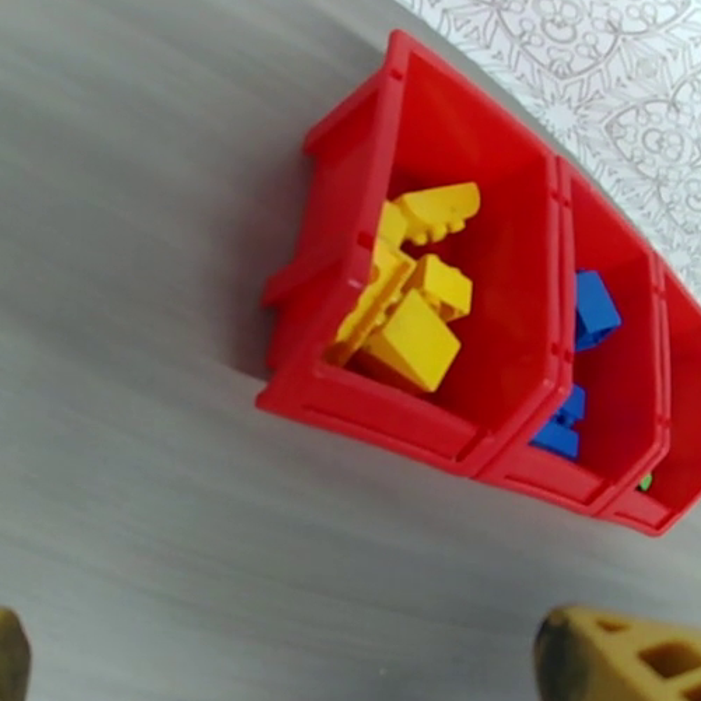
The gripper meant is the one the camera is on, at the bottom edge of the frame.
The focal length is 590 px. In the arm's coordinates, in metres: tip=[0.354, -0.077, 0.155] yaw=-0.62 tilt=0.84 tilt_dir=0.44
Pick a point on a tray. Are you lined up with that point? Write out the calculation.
Tray: pixel (354, 405)
Spot straight below the gripper: (94, 567)
Gap right in the image ≈ 0.095 m
Gap up in the image ≈ 0.069 m
Image right, in the arm's axes = (cos(yaw), sin(yaw)) = (cos(-0.62), sin(-0.62)) = (0.814, -0.581)
Image up, in the arm's axes = (-sin(yaw), cos(yaw)) = (0.581, 0.814)
Move = gap right · image right + gap up · image up = 0.095 · (0.814, -0.581) + 0.069 · (0.581, 0.814) = (0.117, 0.001) m
Target = tip + move = (0.354, -0.077) + (0.117, 0.001) = (0.471, -0.076) m
Distance to move = √(0.117² + 0.001²) = 0.117 m
Lined up (within 0.02 m)? 0.117 ≥ 0.02, so no
